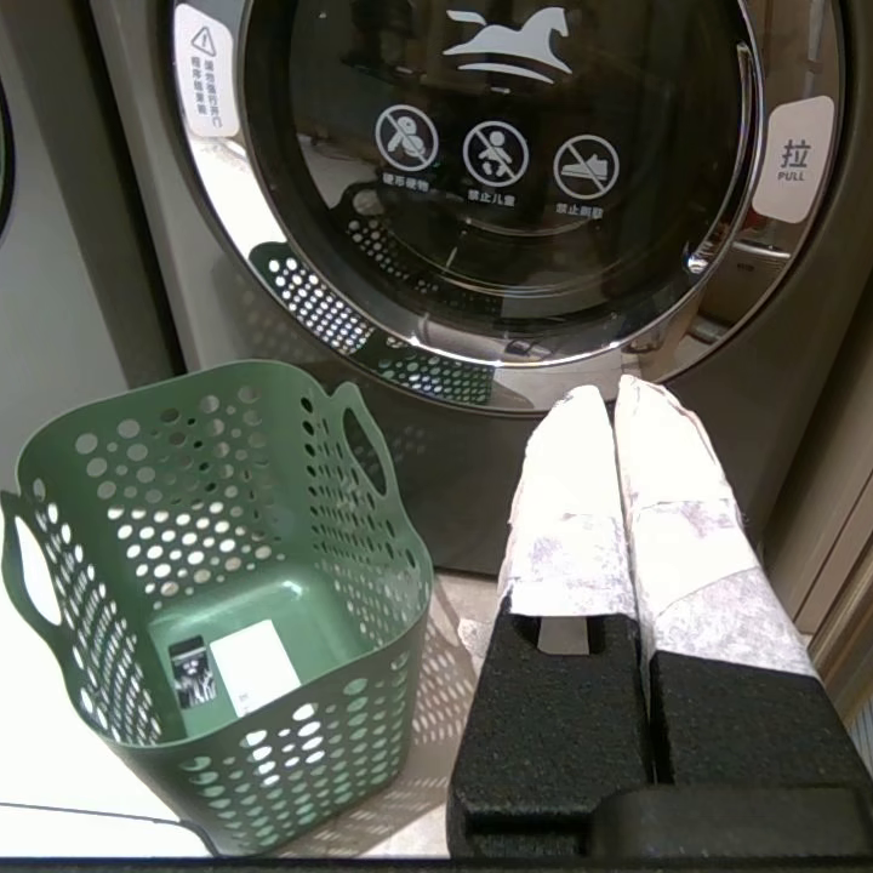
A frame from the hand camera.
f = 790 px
how far away is the green perforated laundry basket from the camera in this shot
1. 953 millimetres
2. 1624 millimetres
-> 1. 953 millimetres
Longest visible extent of the green perforated laundry basket?
1. 674 millimetres
2. 449 millimetres
3. 1012 millimetres
4. 1520 millimetres
-> 2. 449 millimetres
